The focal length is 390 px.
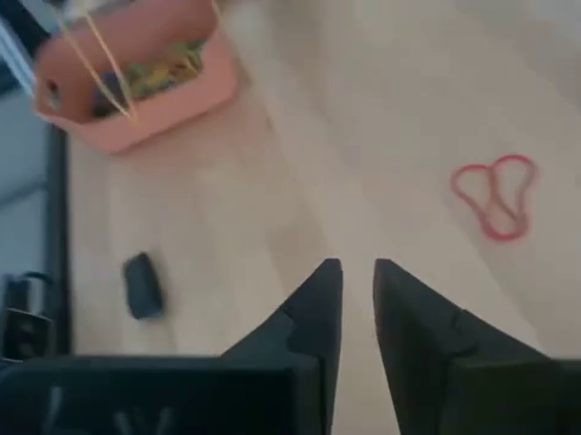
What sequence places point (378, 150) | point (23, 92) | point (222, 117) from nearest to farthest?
point (378, 150) < point (222, 117) < point (23, 92)

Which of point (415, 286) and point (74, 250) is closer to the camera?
point (415, 286)

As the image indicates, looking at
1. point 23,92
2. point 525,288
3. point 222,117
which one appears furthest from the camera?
point 23,92

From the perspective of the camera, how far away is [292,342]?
62 millimetres

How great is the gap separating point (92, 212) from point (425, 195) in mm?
332

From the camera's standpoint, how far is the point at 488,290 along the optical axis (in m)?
0.263

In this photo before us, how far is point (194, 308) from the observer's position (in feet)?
1.078

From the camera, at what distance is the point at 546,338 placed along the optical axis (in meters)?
0.237

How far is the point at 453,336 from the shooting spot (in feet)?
0.203

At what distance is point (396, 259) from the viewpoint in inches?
11.58

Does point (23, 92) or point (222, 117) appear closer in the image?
point (222, 117)

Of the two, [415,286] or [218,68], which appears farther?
[218,68]

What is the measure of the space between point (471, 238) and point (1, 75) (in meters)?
0.673

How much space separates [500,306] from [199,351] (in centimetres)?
22.3

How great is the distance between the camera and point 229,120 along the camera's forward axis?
1.402 ft

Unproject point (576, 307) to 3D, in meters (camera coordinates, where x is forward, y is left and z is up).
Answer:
(0.240, -0.186, -0.059)

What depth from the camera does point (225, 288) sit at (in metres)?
0.329

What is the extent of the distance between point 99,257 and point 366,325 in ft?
0.858

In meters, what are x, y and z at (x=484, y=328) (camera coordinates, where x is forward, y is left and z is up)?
(0.065, -0.033, -0.019)

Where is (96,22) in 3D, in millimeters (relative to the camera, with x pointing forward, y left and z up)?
(457, 217, 220)

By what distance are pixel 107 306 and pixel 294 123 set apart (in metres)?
0.241

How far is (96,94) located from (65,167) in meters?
0.093

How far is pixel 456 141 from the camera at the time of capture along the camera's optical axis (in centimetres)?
32.7
